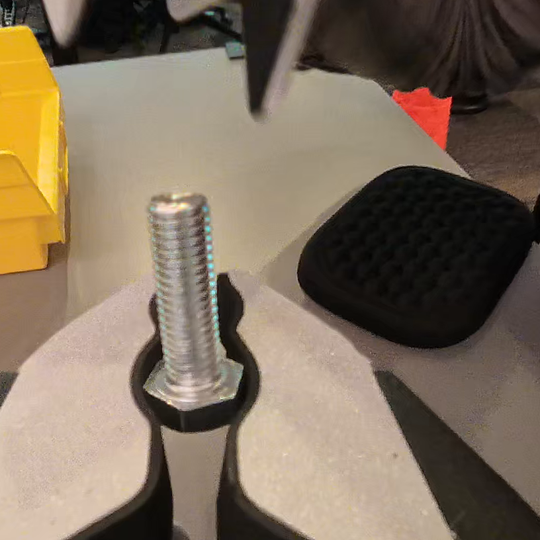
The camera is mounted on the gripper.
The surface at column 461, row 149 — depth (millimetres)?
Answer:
Roughly 2056 mm.
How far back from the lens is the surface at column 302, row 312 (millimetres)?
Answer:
Roughly 111 mm.
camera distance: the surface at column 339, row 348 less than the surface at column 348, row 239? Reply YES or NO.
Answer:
YES.
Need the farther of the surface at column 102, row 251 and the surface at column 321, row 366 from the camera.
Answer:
The surface at column 102, row 251.
